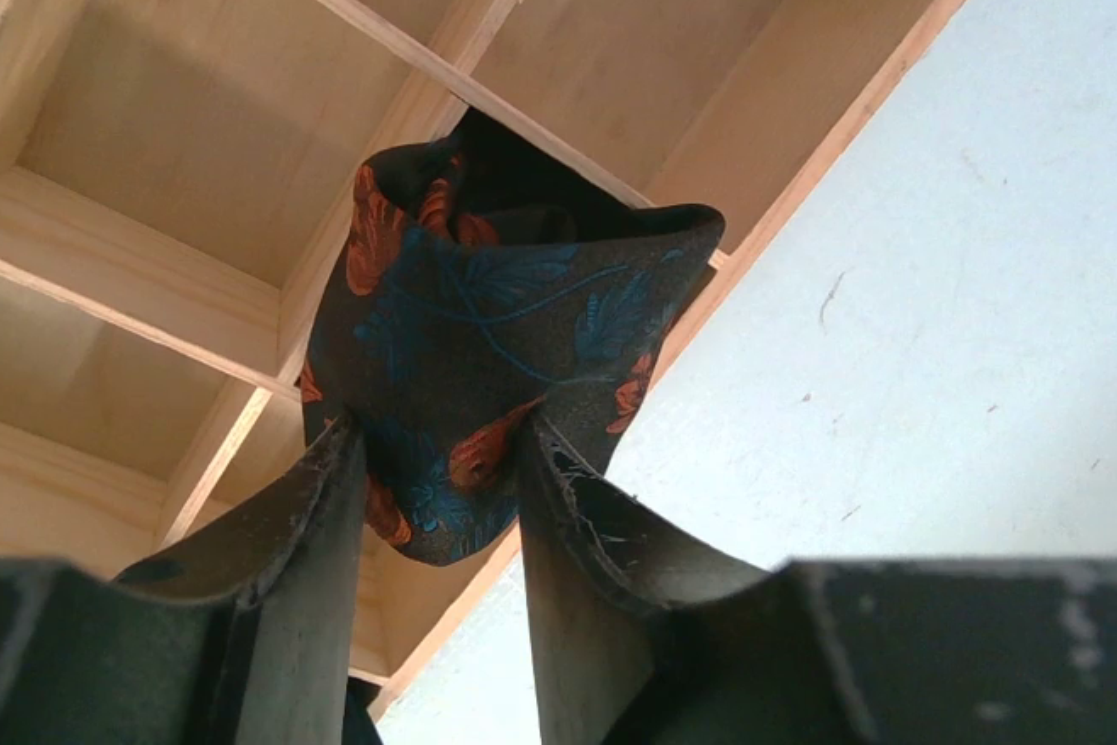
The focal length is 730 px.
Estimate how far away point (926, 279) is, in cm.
25.1
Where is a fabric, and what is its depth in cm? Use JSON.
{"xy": [508, 287], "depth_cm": 11.6}
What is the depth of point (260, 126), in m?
0.184
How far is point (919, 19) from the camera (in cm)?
15.1
